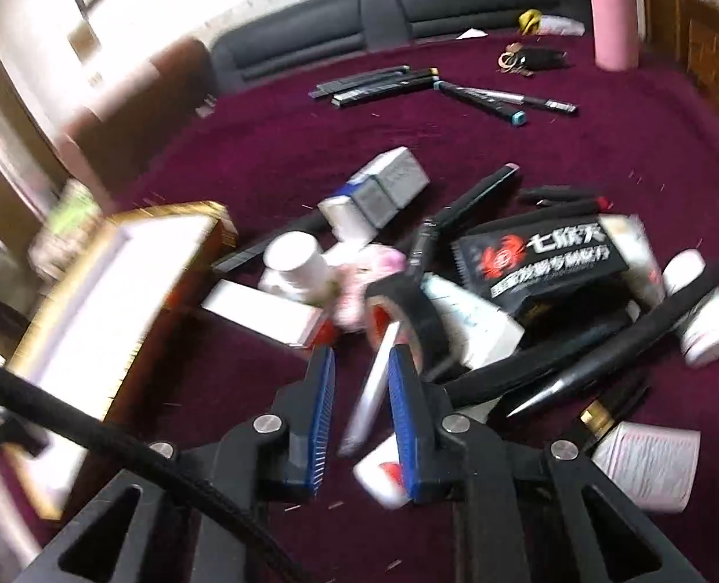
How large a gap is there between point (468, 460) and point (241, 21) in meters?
2.00

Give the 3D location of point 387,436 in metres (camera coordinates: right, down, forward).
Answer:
(0.015, 0.076, 0.177)

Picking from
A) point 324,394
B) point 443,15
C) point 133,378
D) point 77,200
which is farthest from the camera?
point 77,200

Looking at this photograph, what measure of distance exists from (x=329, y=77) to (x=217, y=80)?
4.029 feet

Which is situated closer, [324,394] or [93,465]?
[324,394]

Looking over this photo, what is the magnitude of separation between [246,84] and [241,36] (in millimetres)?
248

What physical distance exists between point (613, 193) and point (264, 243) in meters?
0.29

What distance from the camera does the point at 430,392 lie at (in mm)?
96

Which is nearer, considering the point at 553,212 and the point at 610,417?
the point at 610,417

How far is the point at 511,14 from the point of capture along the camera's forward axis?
945 millimetres

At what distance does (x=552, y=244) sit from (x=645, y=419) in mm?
108

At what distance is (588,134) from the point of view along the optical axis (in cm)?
26.4

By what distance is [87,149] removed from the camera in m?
0.99

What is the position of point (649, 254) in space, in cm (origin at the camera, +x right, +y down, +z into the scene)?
(15.5, -1.6, 14.4)

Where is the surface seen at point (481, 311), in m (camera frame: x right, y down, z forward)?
(0.059, 0.010, 0.166)

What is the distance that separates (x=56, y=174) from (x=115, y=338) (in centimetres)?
314.0

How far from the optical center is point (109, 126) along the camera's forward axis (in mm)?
1062

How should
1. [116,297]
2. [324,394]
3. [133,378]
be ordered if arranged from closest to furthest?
[324,394], [133,378], [116,297]

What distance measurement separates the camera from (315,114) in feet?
1.49

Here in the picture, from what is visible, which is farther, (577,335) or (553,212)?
(553,212)

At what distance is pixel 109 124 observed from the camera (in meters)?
1.06

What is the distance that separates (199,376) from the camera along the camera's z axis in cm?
24.0

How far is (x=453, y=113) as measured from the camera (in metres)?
0.35
